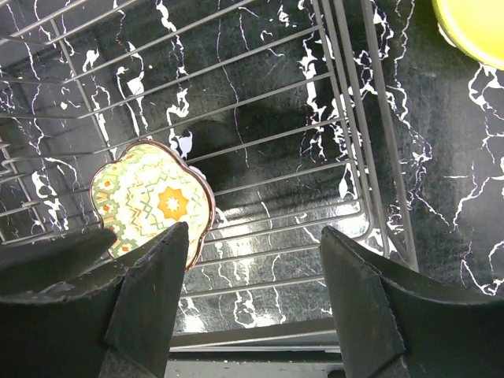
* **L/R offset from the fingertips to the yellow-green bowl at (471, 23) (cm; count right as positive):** 11.6
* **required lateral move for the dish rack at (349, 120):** right
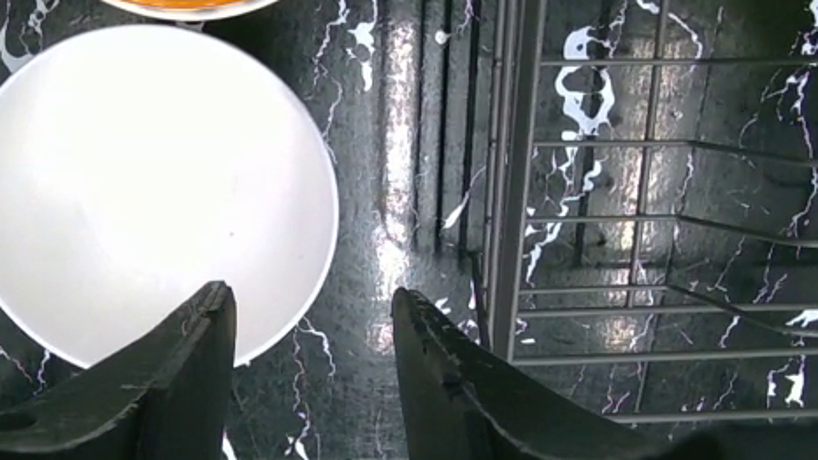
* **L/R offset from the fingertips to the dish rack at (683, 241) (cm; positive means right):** 16.0
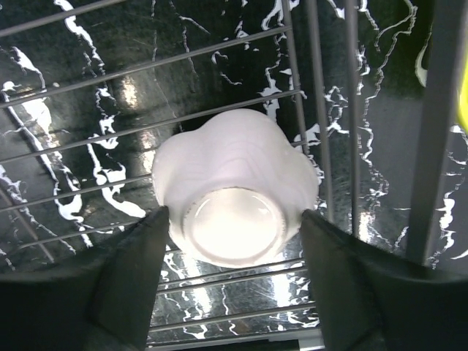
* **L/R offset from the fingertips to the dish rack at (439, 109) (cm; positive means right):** 12.9
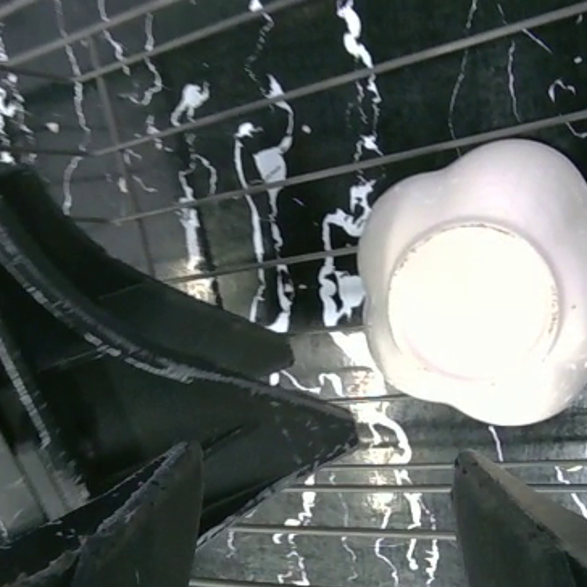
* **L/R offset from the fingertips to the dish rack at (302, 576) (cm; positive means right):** -1.2
